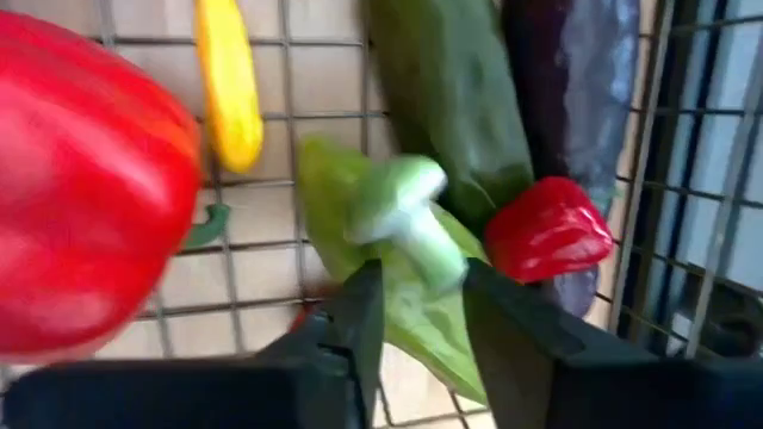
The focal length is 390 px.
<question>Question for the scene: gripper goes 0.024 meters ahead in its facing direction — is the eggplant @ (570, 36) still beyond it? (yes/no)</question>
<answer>Yes.</answer>
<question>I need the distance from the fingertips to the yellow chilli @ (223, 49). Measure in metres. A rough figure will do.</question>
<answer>Roughly 0.10 meters.</answer>
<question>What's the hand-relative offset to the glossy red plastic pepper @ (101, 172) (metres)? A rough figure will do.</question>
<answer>Left: 0.07 meters / up: 0.04 meters / back: 0.02 meters.</answer>
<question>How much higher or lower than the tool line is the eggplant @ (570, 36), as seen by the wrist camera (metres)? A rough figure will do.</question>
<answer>Up: 0.07 meters.</answer>
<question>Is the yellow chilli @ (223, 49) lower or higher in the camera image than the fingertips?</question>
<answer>Higher.</answer>
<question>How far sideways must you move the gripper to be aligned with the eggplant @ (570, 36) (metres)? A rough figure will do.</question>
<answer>Right: 0.05 meters.</answer>
